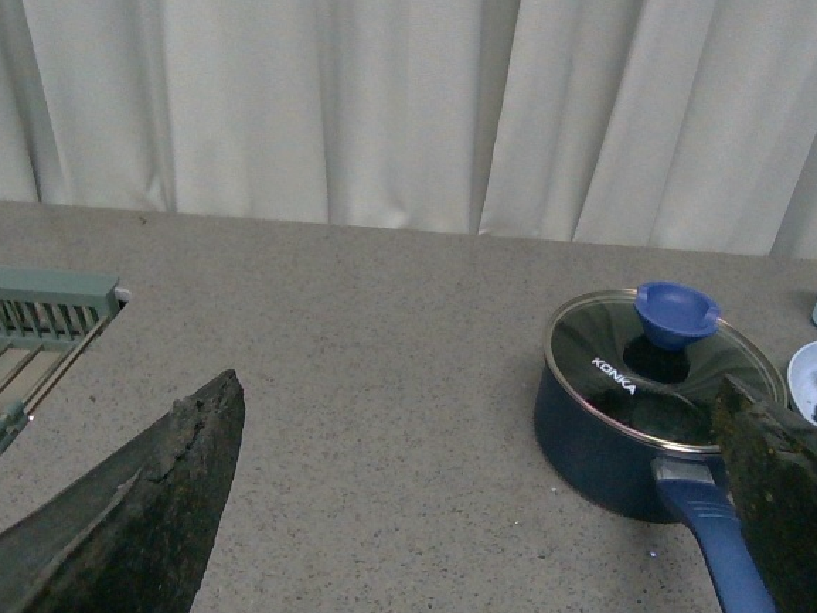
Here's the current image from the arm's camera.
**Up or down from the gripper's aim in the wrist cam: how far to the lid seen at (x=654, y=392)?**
7.1 inches down

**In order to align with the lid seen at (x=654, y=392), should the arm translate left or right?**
right

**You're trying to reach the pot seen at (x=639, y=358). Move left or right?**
right

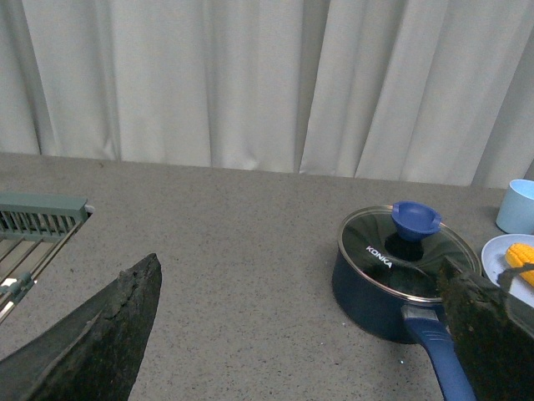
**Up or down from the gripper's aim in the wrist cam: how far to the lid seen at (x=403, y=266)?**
7.1 inches down

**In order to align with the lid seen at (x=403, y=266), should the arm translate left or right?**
right

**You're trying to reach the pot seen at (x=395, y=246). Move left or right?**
right

